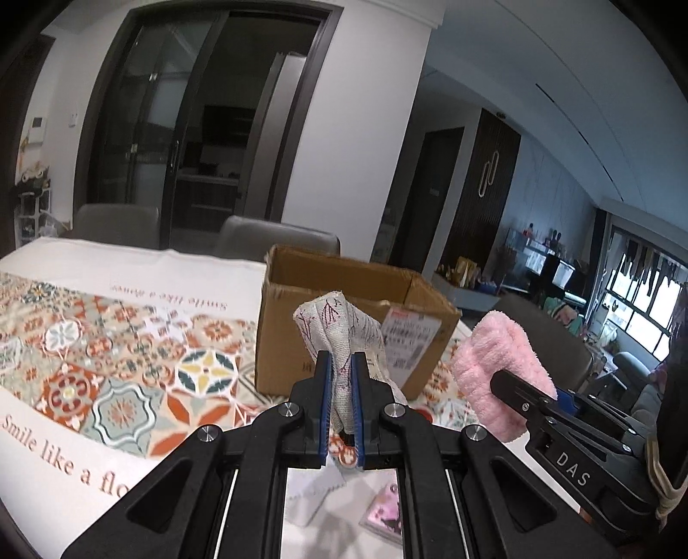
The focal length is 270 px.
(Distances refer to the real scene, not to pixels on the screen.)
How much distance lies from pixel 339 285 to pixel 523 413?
32.4 centimetres

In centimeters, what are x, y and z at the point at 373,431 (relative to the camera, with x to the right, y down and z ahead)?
(1.0, 4.2, 7.2)

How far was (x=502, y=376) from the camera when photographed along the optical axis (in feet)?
0.456

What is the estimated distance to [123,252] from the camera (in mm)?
542

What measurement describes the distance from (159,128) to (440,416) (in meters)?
1.941

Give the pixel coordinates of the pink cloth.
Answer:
[499,366]

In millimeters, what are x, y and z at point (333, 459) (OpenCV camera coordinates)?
(-8, 178, 242)

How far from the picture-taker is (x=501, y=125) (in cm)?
207.2

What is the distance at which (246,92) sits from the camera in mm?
2525

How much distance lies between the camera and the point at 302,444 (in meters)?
0.067

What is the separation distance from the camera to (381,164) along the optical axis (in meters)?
1.411

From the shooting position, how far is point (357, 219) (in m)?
1.534

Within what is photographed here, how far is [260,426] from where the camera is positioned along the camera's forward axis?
2.68 inches

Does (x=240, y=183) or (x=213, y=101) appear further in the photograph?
(x=213, y=101)

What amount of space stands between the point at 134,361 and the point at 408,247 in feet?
11.114

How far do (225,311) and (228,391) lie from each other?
0.637ft

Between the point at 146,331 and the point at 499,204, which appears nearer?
the point at 146,331

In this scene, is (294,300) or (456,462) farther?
(294,300)

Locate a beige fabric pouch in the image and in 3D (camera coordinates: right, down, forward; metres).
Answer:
(344, 331), at (0.002, 0.020, 0.132)
